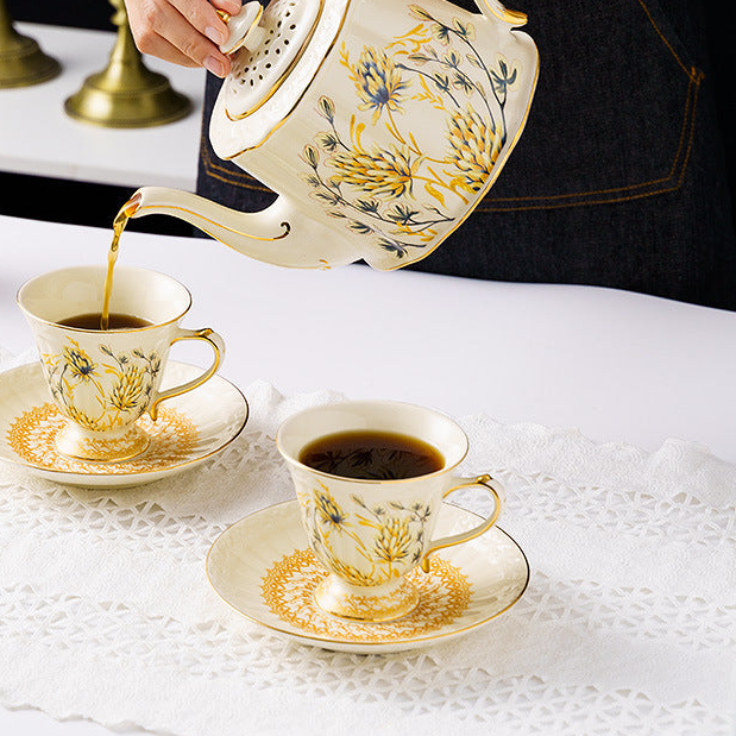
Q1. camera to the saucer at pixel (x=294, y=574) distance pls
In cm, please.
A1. Maybe 98 cm.

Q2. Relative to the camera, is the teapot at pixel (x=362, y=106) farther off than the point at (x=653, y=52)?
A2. nope

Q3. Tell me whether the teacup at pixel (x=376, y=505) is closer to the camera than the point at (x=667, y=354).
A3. yep

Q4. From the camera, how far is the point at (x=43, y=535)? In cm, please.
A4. About 101 cm.

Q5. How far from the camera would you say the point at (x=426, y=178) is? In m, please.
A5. Roughly 0.99 m.

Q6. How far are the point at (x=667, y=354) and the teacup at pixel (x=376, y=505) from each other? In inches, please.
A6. I get 13 in.

